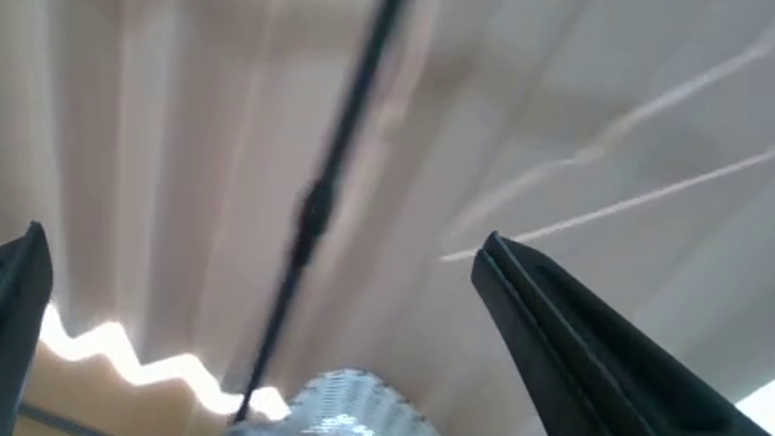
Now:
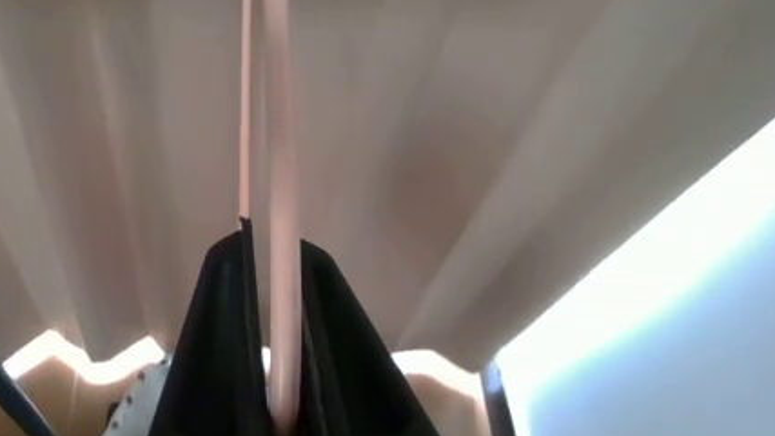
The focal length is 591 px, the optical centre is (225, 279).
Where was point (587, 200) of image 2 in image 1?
[697, 333]
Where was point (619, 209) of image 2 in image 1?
[726, 348]
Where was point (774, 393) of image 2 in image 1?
out of view
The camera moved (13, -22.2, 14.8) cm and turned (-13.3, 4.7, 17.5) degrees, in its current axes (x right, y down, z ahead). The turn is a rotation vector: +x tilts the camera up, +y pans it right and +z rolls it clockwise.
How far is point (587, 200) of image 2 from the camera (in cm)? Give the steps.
Same point in image 1: (697, 333)
Lens distortion: small
With the camera's turn undone = (697, 333) rotated by (13.3, -4.7, -17.5) degrees = (611, 64)
Shift in y = 64 - 200 = -136 px
Pixels from centre = 64 - 279 = -215 px
Depth = (focal length * move down - pixels from centre * move ahead) / shift = (591 * (-22.2) - (-215) * 14.8) / (-136) = (-13120.2 - (-3182)) / (-136) = -9938.2 / (-136) = 73.1 cm
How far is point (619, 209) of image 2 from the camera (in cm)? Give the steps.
Same point in image 1: (726, 348)
Lens distortion: small
With the camera's turn undone = (726, 348) rotated by (13.3, -4.7, -17.5) degrees = (638, 70)
Shift in y = 70 - 209 = -139 px
Pixels from centre = 70 - 279 = -209 px
Depth = (focal length * move down - pixels from centre * move ahead) / shift = (591 * (-22.2) - (-209) * 14.8) / (-139) = (-13120.2 - (-3093.2)) / (-139) = -10027 / (-139) = 72.1 cm
